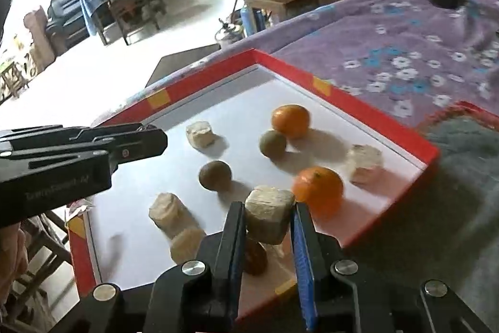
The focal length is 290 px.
Quick one: is the brown fruit at 216,173 under 2 inches wide?
A: Yes
B: No
-> A
I'd like the distance from the camera to the brown fruit at 216,173.
A: 17 inches
B: 8 inches
-> B
